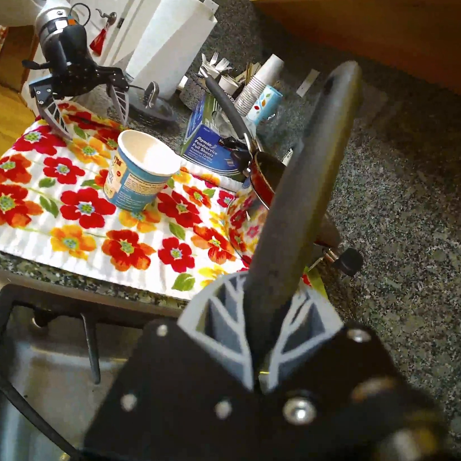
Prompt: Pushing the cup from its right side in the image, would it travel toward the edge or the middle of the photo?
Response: the edge

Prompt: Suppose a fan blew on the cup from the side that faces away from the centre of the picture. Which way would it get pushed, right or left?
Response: right

